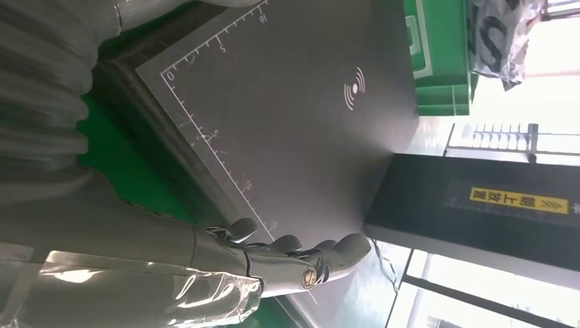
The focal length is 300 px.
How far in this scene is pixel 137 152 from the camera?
19.4cm

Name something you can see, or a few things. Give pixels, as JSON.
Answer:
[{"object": "plate", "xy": [295, 116]}]

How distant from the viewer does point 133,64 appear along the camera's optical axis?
0.154 meters

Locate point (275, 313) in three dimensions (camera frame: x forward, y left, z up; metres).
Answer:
(0.294, 0.013, -0.147)

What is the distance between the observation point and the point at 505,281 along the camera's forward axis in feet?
6.054

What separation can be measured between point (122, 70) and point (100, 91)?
2.5 centimetres

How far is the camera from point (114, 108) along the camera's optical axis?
0.558 ft

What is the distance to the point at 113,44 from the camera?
154 millimetres

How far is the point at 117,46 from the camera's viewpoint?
0.154 metres

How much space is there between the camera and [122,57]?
0.151m

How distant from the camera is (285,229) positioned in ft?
0.860

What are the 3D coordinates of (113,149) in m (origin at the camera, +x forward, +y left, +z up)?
(0.183, 0.110, 0.011)
